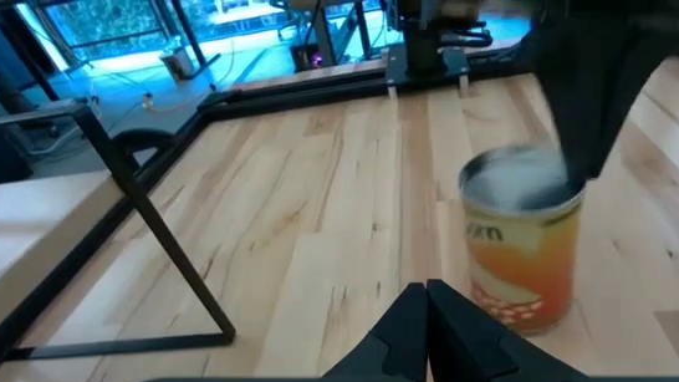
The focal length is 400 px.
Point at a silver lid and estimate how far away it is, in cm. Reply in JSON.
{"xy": [512, 178], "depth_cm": 22.5}
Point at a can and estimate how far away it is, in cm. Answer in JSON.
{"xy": [521, 200], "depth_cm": 20.9}
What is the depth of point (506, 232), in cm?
21.1
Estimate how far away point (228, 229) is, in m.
0.413
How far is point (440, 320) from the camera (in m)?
0.084
